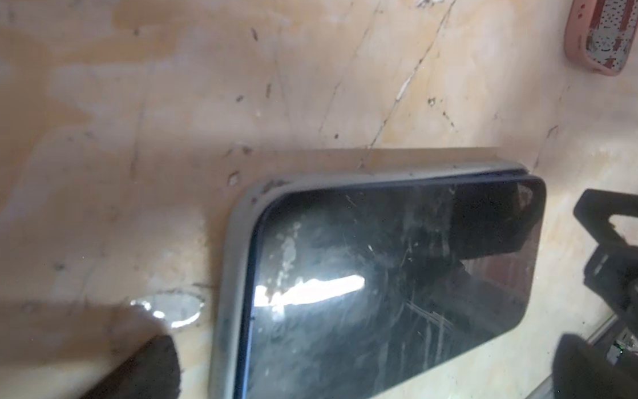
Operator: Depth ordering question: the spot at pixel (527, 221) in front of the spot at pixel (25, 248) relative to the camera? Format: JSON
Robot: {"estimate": false}
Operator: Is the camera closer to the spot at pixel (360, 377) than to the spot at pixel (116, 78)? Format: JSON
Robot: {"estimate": false}
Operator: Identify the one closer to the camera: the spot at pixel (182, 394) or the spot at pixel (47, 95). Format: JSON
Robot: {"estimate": "spot at pixel (47, 95)"}
